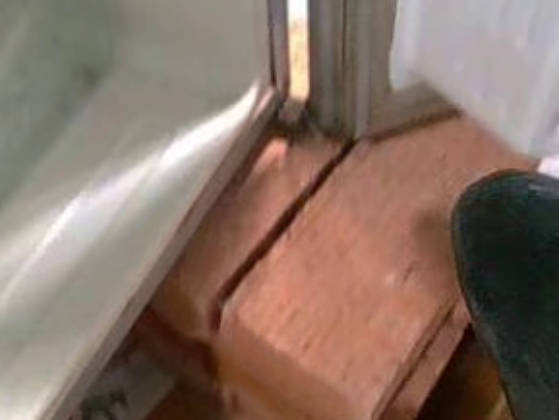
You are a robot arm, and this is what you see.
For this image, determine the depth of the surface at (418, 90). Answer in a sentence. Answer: The range from the camera to the surface at (418, 90) is 42.9 cm.
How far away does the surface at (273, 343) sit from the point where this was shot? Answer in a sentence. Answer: The distance from the camera to the surface at (273, 343) is 42.5 cm.
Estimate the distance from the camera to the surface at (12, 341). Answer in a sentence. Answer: Measured from the camera, the surface at (12, 341) is 36.3 cm away.
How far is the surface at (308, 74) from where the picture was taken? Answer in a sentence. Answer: The surface at (308, 74) appears at a camera distance of 43.0 cm.
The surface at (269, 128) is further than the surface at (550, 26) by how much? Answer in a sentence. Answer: Behind the surface at (550, 26), at a greater camera distance, sits the surface at (269, 128), by 16.9 cm.
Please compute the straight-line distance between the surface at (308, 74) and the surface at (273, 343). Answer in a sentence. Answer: In the real scene, the surface at (308, 74) and the surface at (273, 343) are separated by 14.6 cm, point to point.
